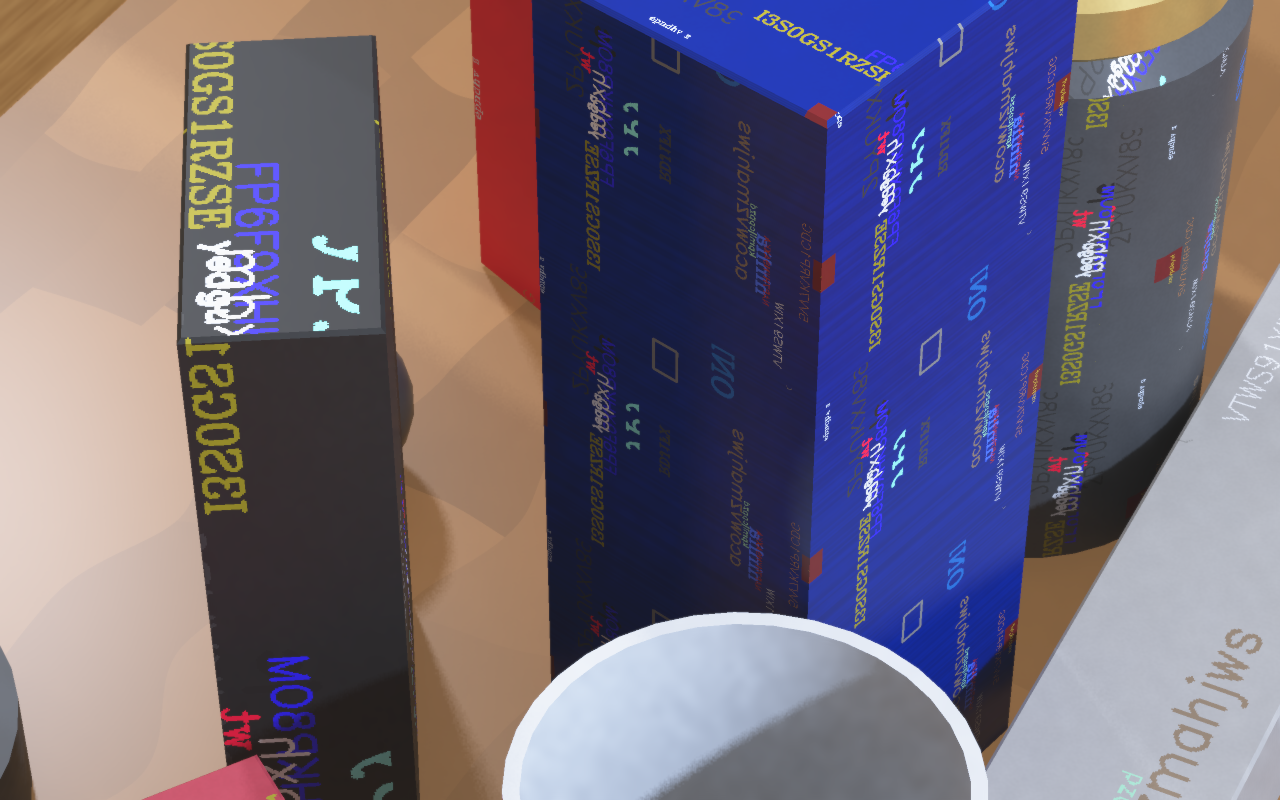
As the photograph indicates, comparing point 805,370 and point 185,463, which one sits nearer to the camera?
point 805,370

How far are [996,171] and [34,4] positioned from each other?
5.444 feet

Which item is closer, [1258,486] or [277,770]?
[277,770]

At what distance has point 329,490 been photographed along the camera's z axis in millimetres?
644

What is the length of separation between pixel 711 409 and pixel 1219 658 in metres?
0.137

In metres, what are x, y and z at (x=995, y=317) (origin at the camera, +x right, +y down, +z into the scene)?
(0.065, -0.015, 0.664)

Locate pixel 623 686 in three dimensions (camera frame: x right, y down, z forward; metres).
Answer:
(-0.003, 0.052, 0.657)

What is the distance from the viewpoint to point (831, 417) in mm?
631

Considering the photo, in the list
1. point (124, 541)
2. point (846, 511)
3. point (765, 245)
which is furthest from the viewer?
point (124, 541)

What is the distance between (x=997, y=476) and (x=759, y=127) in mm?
127

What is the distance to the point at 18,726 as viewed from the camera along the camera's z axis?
0.730m

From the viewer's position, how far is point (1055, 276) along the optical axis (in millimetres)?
734

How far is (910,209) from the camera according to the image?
619 millimetres

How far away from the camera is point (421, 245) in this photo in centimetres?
87.7

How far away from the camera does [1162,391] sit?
0.770m

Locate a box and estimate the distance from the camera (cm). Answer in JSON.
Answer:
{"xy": [297, 414], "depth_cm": 63.1}

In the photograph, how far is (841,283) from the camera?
61.2 centimetres

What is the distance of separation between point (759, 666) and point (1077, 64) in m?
0.137
